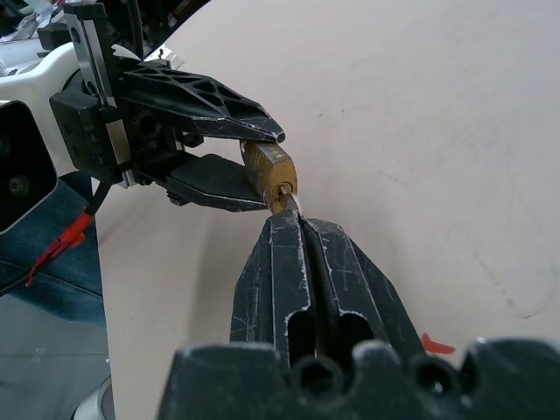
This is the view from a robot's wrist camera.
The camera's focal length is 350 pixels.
Range to the spot at pixel (395, 81)? Give it in centimeters. Round it.
Answer:
about 24 cm
Please verify whether the lens is less than 40 cm from the spot at pixel (443, 96). Answer yes or no.
Answer:
yes
Does the gap between the lens and the spot at pixel (108, 117) exceed 20 cm? Answer yes or no.
Answer:
no
Distance from the spot at pixel (395, 81) to the spot at pixel (234, 171)? Give it in centimeters. Round it.
Answer:
about 15 cm
